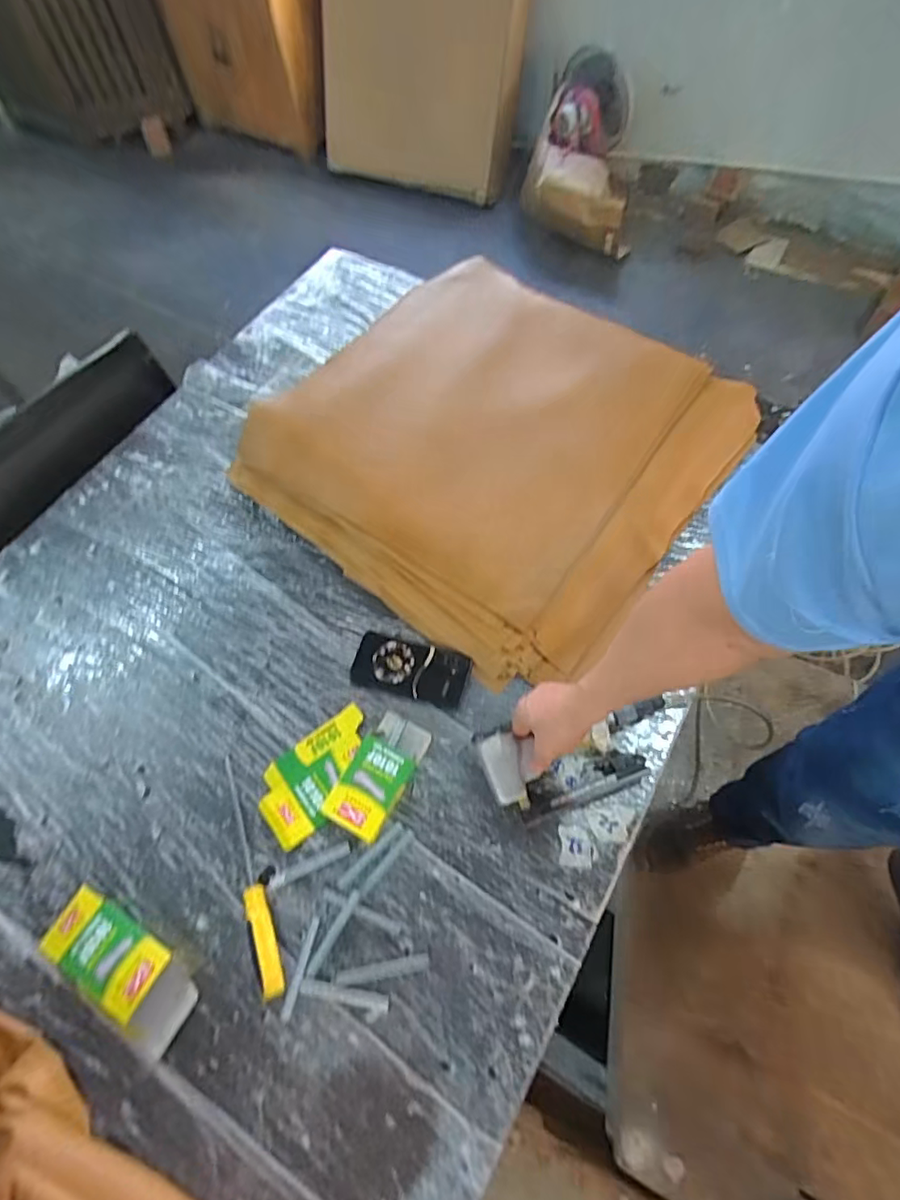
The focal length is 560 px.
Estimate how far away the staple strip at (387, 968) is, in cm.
64.6
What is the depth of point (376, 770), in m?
0.712
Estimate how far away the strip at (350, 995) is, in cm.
63.7
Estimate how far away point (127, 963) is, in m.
0.632
